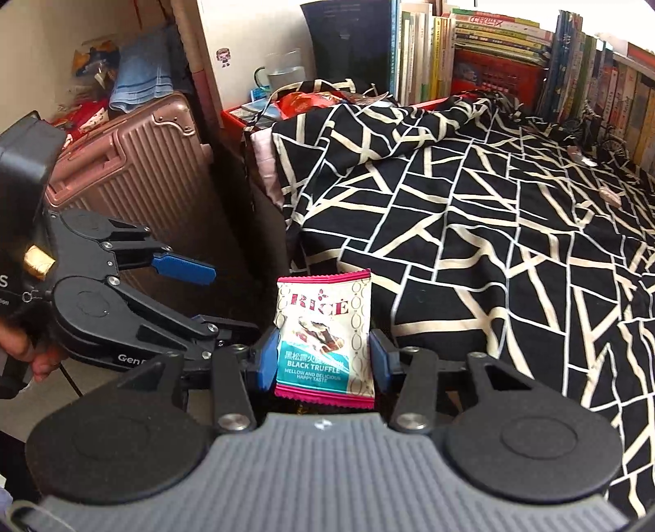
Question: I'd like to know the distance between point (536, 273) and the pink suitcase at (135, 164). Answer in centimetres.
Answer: Somewhere around 64 cm.

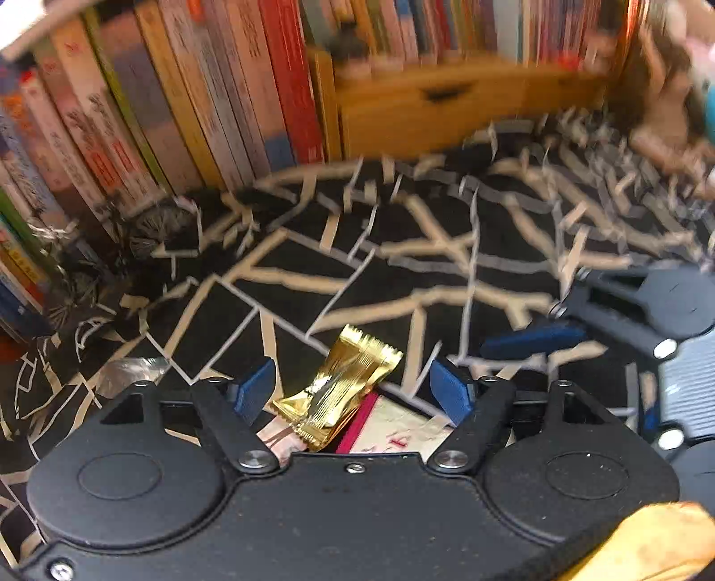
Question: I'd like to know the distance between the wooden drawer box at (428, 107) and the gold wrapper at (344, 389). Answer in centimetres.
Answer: Somewhere around 24 cm.

